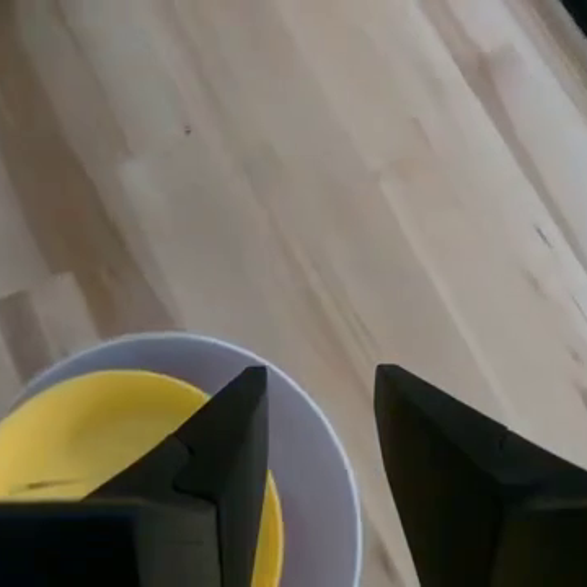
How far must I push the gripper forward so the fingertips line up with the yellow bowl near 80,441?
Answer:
8.6 centimeters
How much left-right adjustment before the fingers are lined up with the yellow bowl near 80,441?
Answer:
Left: 9.1 centimeters
